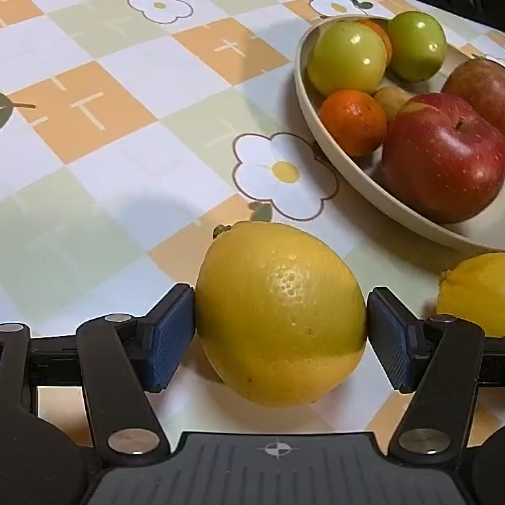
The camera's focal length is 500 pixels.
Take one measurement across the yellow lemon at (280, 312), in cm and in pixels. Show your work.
Actual span ≈ 5.7 cm
Opposite edges: (280, 224), (280, 406)
Span in the image = 406 - 224 = 182 px
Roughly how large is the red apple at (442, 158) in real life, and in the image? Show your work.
Actual span ≈ 6.1 cm
Opposite edges: (394, 118), (492, 200)
Span in the image = sqrt((492 - 394)^2 + (200 - 118)^2) = 128 px
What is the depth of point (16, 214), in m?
0.180
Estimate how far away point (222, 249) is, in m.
0.152
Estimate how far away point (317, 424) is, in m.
0.169
